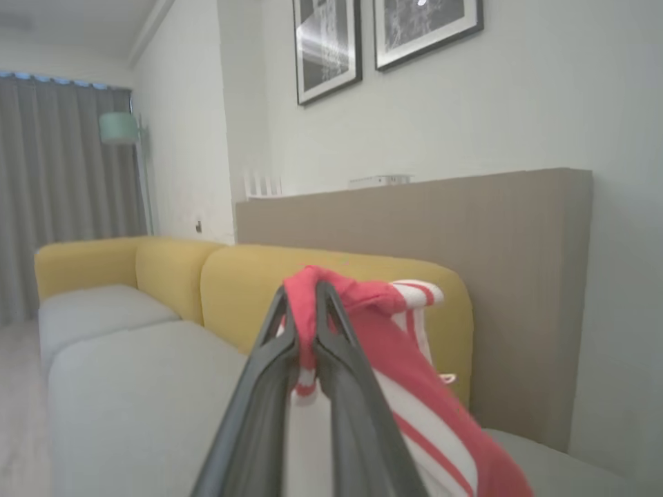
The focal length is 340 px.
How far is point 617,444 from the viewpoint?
94.4 cm

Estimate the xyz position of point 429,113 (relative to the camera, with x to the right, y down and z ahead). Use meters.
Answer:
(0.350, -0.484, 1.257)

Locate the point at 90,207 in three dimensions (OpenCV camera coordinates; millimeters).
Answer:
(-2267, -392, 2990)

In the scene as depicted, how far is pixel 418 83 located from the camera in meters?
1.279

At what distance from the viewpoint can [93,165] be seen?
118.26 inches

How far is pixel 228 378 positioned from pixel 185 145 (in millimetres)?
1897

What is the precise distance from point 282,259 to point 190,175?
152.0cm

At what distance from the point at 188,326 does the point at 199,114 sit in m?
1.382

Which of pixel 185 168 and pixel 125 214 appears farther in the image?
pixel 125 214

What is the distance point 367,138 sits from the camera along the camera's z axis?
1479mm

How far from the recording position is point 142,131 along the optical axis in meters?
3.060

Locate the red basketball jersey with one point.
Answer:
(391, 348)

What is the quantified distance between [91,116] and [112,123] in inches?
23.83

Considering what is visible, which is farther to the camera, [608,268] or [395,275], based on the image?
[608,268]

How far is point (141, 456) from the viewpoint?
58.1 centimetres

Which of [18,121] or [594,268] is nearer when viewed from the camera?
[594,268]

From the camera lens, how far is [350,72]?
1.466m

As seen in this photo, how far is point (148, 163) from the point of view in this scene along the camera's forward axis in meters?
2.999
